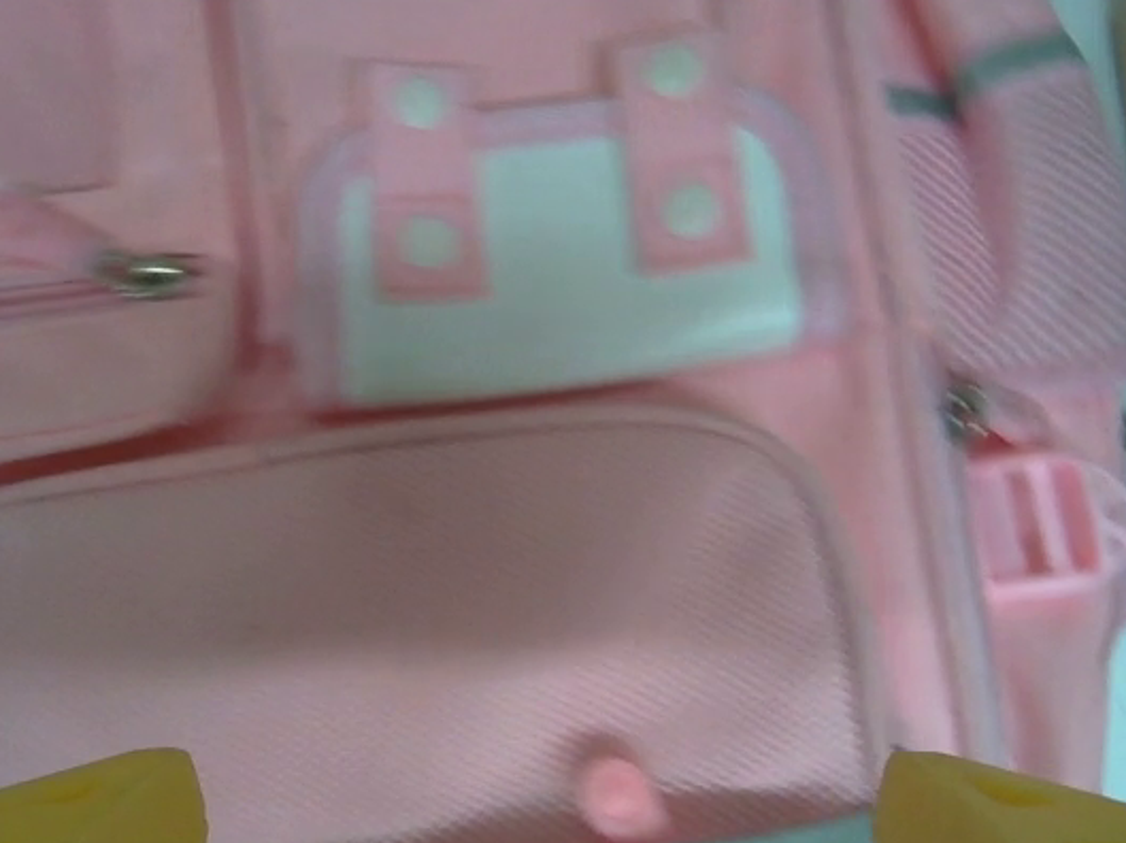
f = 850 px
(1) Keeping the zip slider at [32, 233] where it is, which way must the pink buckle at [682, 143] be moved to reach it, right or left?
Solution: Left
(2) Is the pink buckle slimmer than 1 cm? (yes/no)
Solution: No
